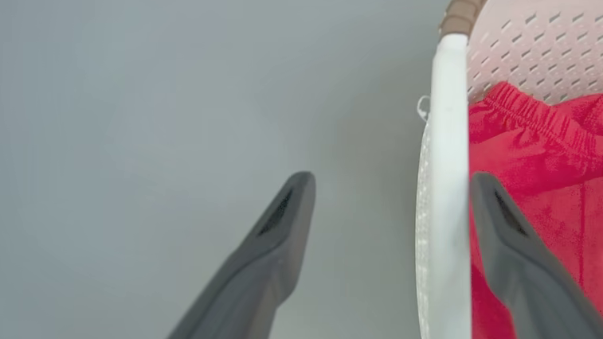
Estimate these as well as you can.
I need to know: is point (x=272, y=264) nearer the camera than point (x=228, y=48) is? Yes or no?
Yes
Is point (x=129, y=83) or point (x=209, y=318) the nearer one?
Point (x=209, y=318)
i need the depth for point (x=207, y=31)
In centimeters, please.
26.9 cm
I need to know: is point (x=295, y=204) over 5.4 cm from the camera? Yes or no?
Yes
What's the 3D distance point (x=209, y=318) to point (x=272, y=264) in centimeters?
1.6 cm
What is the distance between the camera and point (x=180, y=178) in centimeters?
25.9 cm
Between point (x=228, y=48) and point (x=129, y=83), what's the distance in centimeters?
6.3 cm
